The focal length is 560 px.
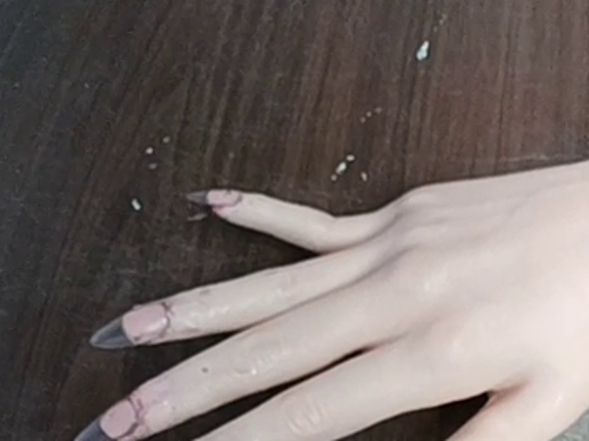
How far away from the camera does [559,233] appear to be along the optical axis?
14.6cm

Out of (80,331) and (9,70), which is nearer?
(80,331)

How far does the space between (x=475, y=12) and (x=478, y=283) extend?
134mm

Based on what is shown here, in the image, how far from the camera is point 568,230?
146 millimetres

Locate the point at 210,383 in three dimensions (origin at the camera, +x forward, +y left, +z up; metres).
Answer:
(0.142, 0.023, -0.042)

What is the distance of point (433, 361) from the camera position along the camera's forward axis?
13.7cm

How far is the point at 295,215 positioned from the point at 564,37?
0.142 metres

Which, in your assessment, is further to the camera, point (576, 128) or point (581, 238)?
point (576, 128)

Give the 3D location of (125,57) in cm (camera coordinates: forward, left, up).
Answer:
(22.6, 7.2, 6.9)

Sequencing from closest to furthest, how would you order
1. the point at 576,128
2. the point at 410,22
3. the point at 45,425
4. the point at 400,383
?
the point at 400,383, the point at 45,425, the point at 576,128, the point at 410,22

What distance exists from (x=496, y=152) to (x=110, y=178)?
144 mm

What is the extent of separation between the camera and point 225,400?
14.4 centimetres

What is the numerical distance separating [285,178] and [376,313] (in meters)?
0.070

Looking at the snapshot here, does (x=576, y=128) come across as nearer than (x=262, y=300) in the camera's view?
No

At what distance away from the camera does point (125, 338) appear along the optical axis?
5.80 inches

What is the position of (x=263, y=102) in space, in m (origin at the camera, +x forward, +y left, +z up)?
(0.211, 0.012, 0.045)

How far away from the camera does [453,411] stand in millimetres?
166

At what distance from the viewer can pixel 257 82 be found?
0.215m

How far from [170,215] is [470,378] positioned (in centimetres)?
11.7

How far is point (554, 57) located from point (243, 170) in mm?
134

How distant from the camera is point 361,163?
0.199m

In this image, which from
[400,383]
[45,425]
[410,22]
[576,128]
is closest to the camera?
[400,383]

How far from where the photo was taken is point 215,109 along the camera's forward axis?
0.212 metres
